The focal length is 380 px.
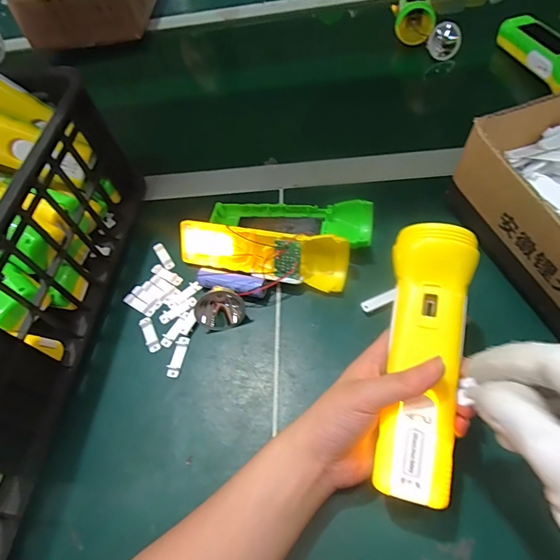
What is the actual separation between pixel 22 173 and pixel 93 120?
11.6 cm

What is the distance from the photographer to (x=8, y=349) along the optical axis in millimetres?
280

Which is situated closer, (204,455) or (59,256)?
(204,455)

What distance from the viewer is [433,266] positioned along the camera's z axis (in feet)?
0.79

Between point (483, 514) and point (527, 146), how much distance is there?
12.12 inches

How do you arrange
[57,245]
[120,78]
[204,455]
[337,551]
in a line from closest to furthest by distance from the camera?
[337,551], [204,455], [57,245], [120,78]

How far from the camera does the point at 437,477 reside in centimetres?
21.1

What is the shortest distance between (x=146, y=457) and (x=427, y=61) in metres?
0.64

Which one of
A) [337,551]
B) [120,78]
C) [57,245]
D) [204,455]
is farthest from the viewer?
[120,78]

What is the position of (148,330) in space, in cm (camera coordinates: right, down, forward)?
(-12.3, 4.7, 35.6)

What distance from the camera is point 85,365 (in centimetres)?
34.3

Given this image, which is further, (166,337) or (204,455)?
(166,337)

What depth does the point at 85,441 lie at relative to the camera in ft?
1.02

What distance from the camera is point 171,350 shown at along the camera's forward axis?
34.3 cm

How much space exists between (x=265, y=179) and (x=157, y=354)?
229 millimetres

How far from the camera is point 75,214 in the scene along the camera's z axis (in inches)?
14.24

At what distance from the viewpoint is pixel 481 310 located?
376 millimetres

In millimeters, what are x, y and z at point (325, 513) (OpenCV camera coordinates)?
(31, 159, 260)

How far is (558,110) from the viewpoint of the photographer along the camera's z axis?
334 mm

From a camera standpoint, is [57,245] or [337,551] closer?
[337,551]

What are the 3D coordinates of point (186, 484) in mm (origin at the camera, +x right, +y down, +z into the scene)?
(-70, 153, 286)

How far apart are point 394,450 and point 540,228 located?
0.19 meters

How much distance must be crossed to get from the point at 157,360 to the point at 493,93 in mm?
592
